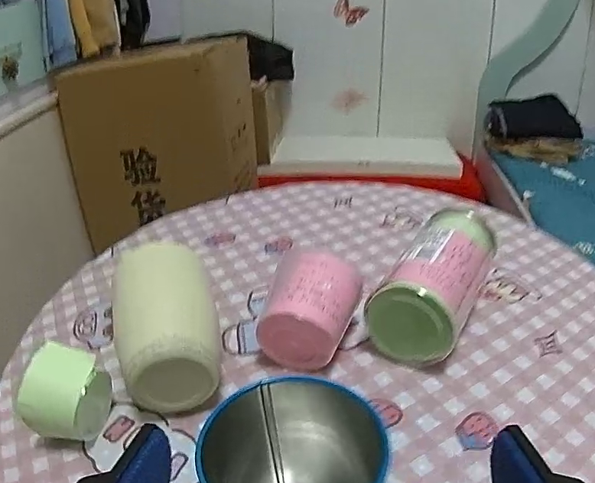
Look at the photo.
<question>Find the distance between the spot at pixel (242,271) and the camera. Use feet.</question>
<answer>1.5 feet</answer>
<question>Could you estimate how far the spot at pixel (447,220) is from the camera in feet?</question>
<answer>1.2 feet</answer>
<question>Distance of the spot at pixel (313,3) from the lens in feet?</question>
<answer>5.1 feet</answer>
